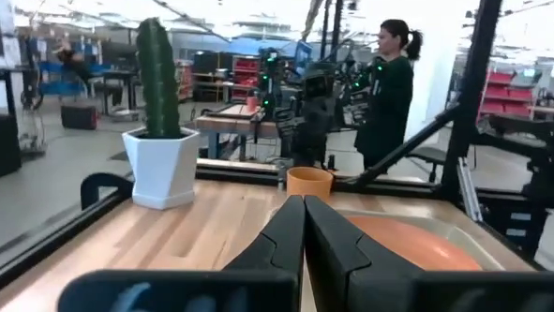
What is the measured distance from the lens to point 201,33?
4624mm

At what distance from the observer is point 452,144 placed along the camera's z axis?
714mm

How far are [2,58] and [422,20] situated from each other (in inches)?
206.11

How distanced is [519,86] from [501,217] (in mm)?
4509

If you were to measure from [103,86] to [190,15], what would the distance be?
191.8 cm

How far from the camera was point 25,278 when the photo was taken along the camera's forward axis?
373 millimetres

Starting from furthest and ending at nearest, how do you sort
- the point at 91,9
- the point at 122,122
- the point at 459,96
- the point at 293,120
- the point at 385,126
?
the point at 122,122 → the point at 91,9 → the point at 385,126 → the point at 459,96 → the point at 293,120

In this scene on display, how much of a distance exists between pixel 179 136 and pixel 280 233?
576 millimetres

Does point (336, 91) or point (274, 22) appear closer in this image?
point (336, 91)

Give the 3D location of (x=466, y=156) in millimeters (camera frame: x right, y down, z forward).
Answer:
(447, 2, 711)

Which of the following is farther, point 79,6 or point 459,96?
point 79,6

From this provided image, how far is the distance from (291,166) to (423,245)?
1.315ft

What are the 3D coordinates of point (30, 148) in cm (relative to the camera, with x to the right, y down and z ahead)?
(-305.7, -9.3, 373.0)

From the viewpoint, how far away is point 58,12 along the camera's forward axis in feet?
13.917

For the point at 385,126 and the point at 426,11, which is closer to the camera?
the point at 385,126

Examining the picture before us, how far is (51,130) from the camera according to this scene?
469.2 cm

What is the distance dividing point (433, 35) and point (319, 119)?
14.627 ft

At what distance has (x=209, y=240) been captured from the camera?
493 millimetres

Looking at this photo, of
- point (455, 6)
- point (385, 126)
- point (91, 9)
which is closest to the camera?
point (385, 126)

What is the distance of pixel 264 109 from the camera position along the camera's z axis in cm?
191.3

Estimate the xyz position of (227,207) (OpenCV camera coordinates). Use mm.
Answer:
(-102, 106, 623)

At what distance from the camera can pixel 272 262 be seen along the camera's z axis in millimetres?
60

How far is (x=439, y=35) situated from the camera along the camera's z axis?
4.139 m
